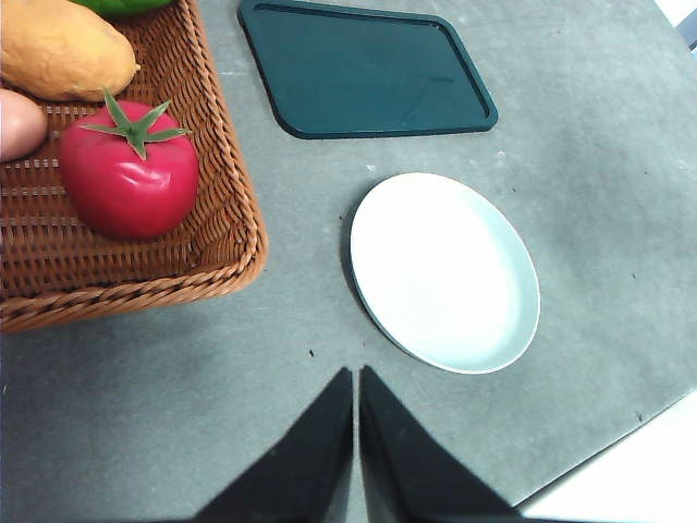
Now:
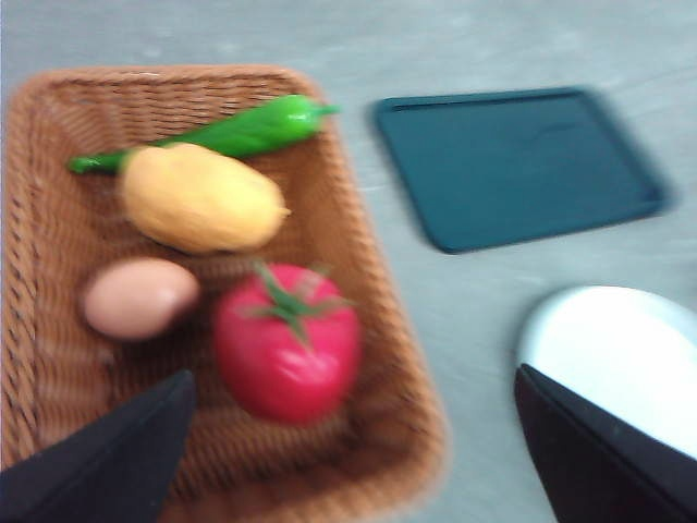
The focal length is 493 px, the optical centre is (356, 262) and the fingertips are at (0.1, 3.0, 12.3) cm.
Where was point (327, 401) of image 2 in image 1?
[165, 213]
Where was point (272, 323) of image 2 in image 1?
[114, 140]
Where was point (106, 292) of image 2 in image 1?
out of view
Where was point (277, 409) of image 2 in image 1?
[118, 212]
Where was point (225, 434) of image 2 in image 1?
[70, 250]
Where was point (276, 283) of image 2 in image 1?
[119, 110]
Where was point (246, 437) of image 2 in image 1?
[90, 253]
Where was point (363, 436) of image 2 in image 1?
[199, 261]
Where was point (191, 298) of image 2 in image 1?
[38, 131]
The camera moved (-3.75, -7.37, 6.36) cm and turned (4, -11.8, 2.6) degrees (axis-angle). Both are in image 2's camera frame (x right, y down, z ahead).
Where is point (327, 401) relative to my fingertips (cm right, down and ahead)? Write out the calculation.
Match in image 1: (165, 213)
Lens distortion: small
With the camera's turn undone = (165, 213) rotated by (-4, 11.8, -2.6) degrees = (274, 255)
Disparity in y = 255 - 401 = -146 px
Pixels from centre = 255 - 262 = -7 px
Depth = (focal length * move down - pixels from centre * move ahead) / disparity = (493 * (-7.37) - (-7) * 6.36) / (-146) = (-3633.41 - (-44.52)) / (-146) = -3588.89 / (-146) = 24.6 cm
Right of the camera = (x - centre x) * depth / focal length = (327 - 356) * 24.6 / 493 = -1.4 cm
Down from the camera = (y - centre y) * depth / focal length = (401 - 262) * 24.6 / 493 = 6.9 cm
From the fingertips = (right, down, depth) - fingertips = (-1.4, 6.9, 24.6) - (0.1, 3.0, 12.3) = (-1.5, 3.9, 12.3) cm
Between the fingers? no
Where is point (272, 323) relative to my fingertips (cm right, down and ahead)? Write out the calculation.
Match in image 1: (114, 140)
Lens distortion: small
With the camera's turn undone = (114, 140) rotated by (-4, 11.8, -2.6) degrees = (228, 192)
Disparity in y = 192 - 323 = -131 px
Pixels from centre = 192 - 262 = -70 px
Depth = (focal length * move down - pixels from centre * move ahead) / disparity = (493 * (-7.37) - (-70) * 6.36) / (-131) = (-3633.41 - (-445.2)) / (-131) = -3188.21 / (-131) = 24.3 cm
Right of the camera = (x - centre x) * depth / focal length = (272 - 356) * 24.3 / 493 = -4.1 cm
Down from the camera = (y - centre y) * depth / focal length = (323 - 262) * 24.3 / 493 = 3.0 cm
From the fingertips = (right, down, depth) - fingertips = (-4.1, 3.0, 24.3) - (0.1, 3.0, 12.3) = (-4.2, 0.0, 12.0) cm
Between the fingers? no
